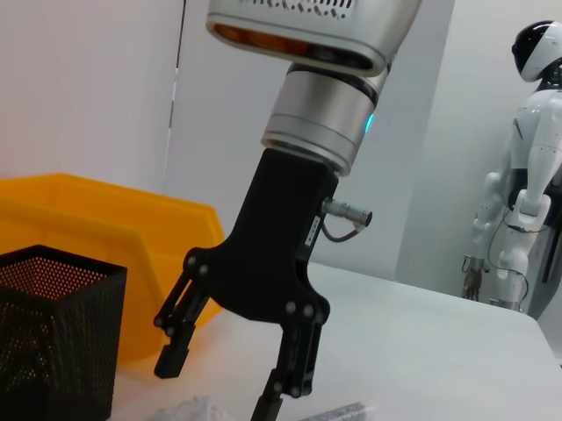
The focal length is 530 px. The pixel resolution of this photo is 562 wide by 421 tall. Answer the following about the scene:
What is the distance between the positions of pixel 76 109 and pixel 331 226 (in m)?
0.398

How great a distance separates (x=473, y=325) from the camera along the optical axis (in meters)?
0.659

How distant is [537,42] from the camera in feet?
6.064

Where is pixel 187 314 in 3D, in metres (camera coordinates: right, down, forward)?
(-0.046, 0.054, 0.281)

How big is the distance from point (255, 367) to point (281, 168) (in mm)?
264

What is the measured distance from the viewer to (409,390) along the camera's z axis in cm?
47.2

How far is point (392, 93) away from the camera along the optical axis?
777 mm

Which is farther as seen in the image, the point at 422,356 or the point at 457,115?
the point at 457,115

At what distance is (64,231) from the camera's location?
16.61 inches

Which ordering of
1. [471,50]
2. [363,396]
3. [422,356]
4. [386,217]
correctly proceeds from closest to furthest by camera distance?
1. [363,396]
2. [422,356]
3. [386,217]
4. [471,50]

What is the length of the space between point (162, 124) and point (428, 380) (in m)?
0.558

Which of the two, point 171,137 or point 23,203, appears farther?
point 171,137

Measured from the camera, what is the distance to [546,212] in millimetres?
1643

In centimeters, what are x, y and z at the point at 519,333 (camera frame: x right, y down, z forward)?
(29.8, 14.8, 65.9)

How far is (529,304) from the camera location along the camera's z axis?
1873 mm

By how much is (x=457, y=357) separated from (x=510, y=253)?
1.227 meters

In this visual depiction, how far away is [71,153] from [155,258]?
0.696 feet

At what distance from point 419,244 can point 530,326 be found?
1.665 meters

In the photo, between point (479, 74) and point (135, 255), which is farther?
point (479, 74)

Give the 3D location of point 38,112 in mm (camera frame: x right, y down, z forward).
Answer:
(-259, -109, 590)

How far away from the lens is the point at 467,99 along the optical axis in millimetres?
2191

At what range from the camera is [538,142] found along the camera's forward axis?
5.509ft

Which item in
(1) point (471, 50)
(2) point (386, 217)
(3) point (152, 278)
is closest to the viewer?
(3) point (152, 278)
